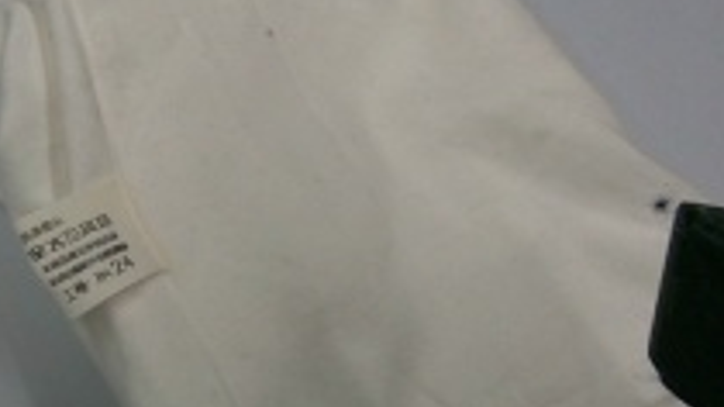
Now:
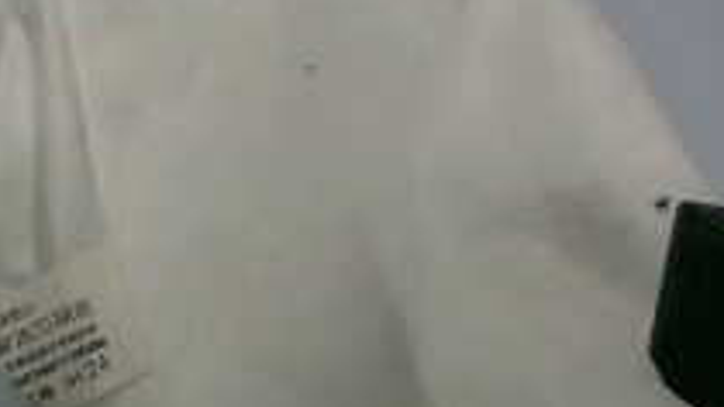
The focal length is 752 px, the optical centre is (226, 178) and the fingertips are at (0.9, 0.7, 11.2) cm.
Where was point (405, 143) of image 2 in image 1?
[355, 87]
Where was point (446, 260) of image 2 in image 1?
[403, 174]
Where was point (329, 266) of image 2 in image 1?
[307, 178]
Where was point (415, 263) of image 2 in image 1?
[378, 177]
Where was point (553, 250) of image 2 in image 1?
[490, 161]
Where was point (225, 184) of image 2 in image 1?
[212, 118]
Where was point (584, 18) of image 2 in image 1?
out of view
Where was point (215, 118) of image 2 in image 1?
[197, 68]
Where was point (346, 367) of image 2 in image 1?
[333, 252]
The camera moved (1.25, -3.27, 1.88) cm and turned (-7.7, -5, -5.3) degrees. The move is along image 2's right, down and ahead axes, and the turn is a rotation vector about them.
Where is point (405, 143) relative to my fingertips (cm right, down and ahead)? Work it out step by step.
Same point in image 1: (355, 87)
Lens distortion: small
Corrected for the turn = (355, 87) rotated by (7.7, 5, 5.3) degrees = (441, -5)
Shift in y = -5 - 143 = -148 px
Pixels from centre = -5 - 178 = -183 px
Depth = (focal length * move down - pixels from centre * move ahead) / shift = (752 * (-3.27) - (-183) * 1.88) / (-148) = (-2459.04 - (-344.04)) / (-148) = -2115 / (-148) = 14.3 cm
Right of the camera = (x - centre x) * depth / focal length = (405 - 226) * 14.3 / 752 = 3.4 cm
Down from the camera = (y - centre y) * depth / focal length = (143 - 178) * 14.3 / 752 = -0.7 cm
Offset = (right, down, depth) - fingertips = (3.4, -0.7, 14.3) - (0.9, 0.7, 11.2) = (2.5, -1.4, 3.1) cm
Would the fingertips close on that exact spot? no
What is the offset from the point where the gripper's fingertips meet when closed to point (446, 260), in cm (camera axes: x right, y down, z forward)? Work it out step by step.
Same point in image 1: (403, 174)
Lens distortion: small
Corrected for the turn = (403, 174) rotated by (7.7, 5, 5.3) degrees = (480, 91)
Shift in y = 91 - 260 = -169 px
Pixels from centre = 91 - 178 = -87 px
Depth = (focal length * move down - pixels from centre * move ahead) / shift = (752 * (-3.27) - (-87) * 1.88) / (-169) = (-2459.04 - (-163.56)) / (-169) = -2295.48 / (-169) = 13.6 cm
Right of the camera = (x - centre x) * depth / focal length = (446 - 226) * 13.6 / 752 = 4.0 cm
Down from the camera = (y - centre y) * depth / focal length = (260 - 178) * 13.6 / 752 = 1.5 cm
Offset = (right, down, depth) - fingertips = (4.0, 1.5, 13.6) - (0.9, 0.7, 11.2) = (3.1, 0.8, 2.4) cm
Would the fingertips close on that exact spot? no
